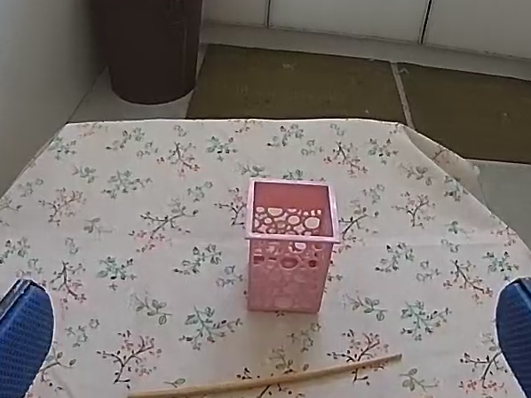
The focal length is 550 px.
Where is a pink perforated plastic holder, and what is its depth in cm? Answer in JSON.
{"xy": [285, 274], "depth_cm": 45.7}
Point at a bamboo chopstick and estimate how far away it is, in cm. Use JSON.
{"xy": [354, 366], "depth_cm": 44.3}
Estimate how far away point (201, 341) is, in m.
0.46
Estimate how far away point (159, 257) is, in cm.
53.0
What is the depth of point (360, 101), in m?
1.29
